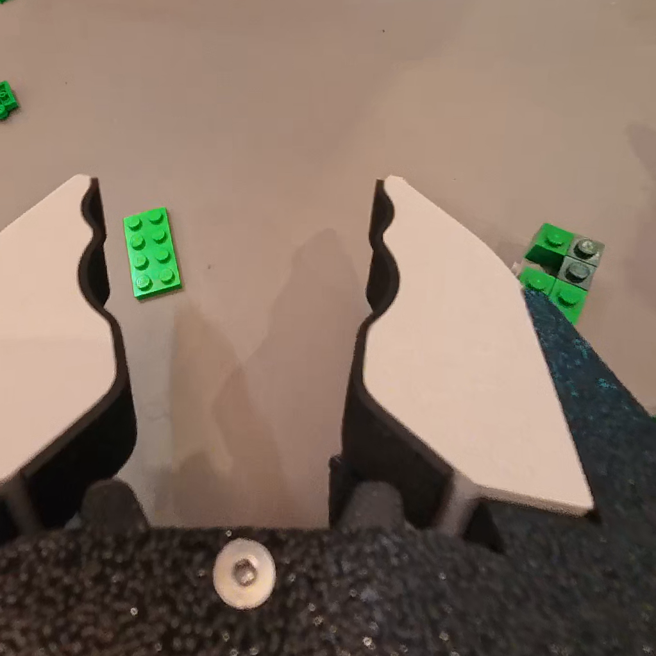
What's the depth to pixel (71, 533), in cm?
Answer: The camera is 5.4 centimetres from pixel (71, 533).
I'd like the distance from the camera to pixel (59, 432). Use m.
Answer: Somewhere near 0.065 metres.
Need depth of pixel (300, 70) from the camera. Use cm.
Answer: Looks like 19.9 centimetres.
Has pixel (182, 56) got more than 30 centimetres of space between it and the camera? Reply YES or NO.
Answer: NO
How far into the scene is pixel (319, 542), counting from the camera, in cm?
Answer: 5.9 centimetres.
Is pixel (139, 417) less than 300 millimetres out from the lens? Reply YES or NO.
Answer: YES
